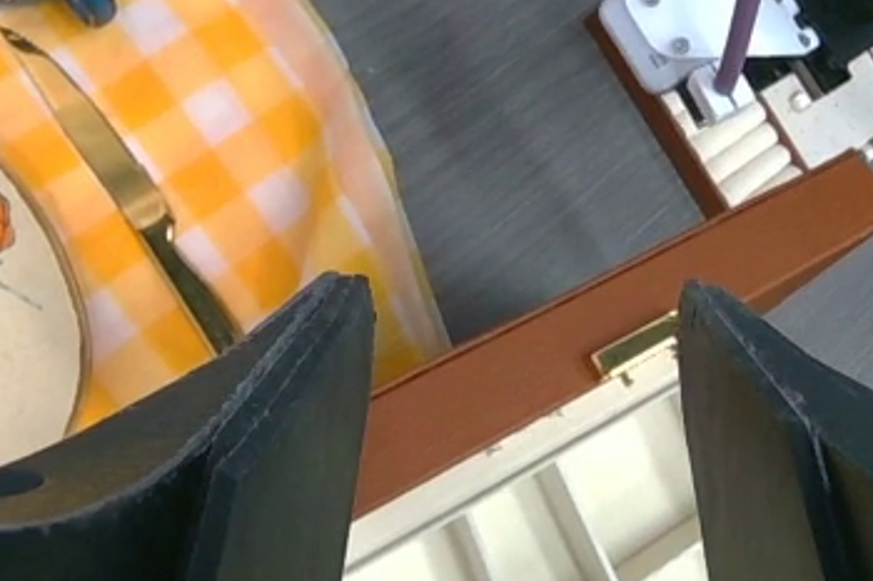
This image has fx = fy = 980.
Query: To get the orange checked cloth at x=218, y=68 out of the picture by the shortest sideways route, do I slide it right or left? Return JSON.
Result: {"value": "left"}
Query: To centre the gold knife at x=83, y=123 in the photo, should the gold knife at x=83, y=123 be slid right or left, as seen from the camera? Return JSON.
Result: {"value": "right"}
